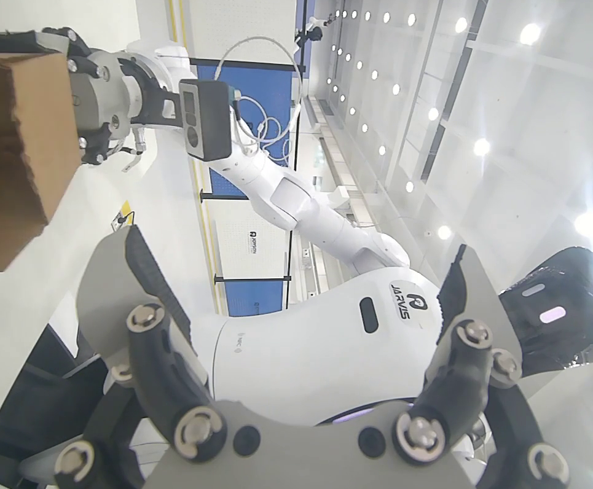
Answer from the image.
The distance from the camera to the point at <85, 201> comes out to 45.8 centimetres.
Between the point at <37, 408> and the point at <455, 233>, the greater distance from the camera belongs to the point at <455, 233>.
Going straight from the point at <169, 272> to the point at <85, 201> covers 229.0 centimetres.
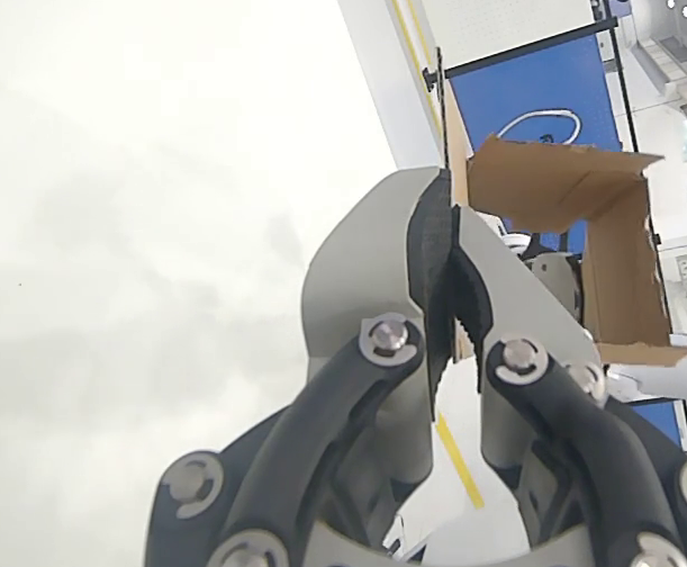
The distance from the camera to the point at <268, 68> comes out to 58.6 centimetres.
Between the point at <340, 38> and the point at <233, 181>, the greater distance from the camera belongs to the point at <340, 38>.
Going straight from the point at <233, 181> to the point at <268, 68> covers 15.9 centimetres.
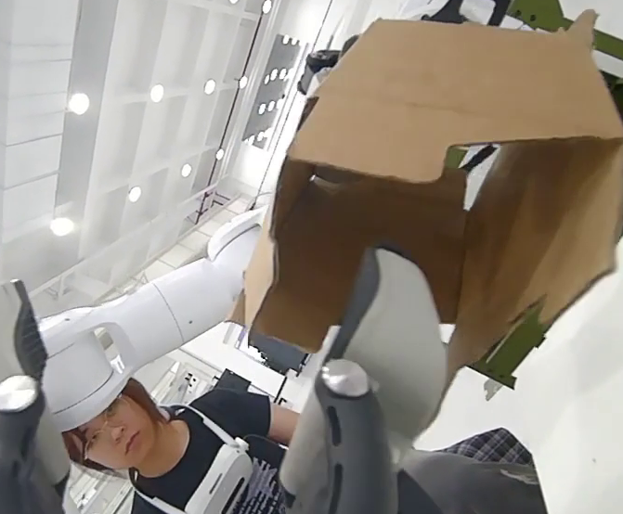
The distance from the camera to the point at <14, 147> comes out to 368.7 centimetres.
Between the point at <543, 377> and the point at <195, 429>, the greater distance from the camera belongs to the point at <195, 429>.
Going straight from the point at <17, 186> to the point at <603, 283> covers 467.2 centimetres.
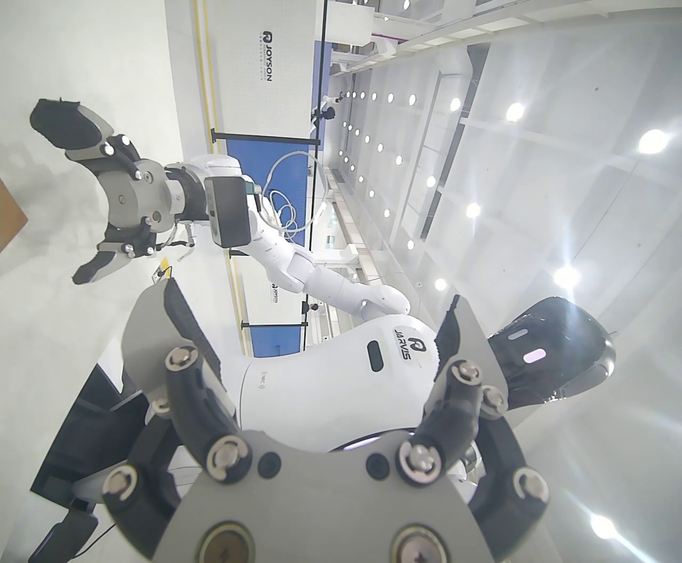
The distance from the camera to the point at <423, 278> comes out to 623.1 centimetres.
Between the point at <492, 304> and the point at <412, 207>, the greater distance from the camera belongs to the point at <412, 207>.
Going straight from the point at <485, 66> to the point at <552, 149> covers 221.3 centimetres.
